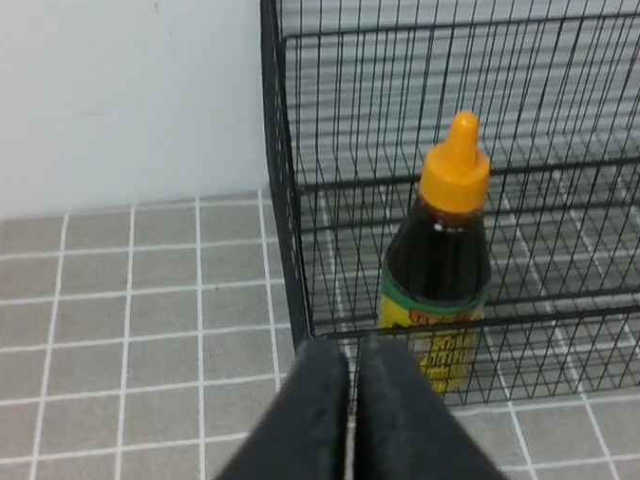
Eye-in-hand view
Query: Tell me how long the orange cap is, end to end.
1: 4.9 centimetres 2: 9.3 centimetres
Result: 1
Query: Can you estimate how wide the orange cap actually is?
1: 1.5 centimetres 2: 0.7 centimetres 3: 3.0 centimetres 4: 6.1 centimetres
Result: 3
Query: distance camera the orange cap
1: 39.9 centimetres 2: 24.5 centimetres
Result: 1
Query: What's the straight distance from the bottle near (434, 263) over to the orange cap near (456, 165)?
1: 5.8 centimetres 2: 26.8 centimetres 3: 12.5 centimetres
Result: 1
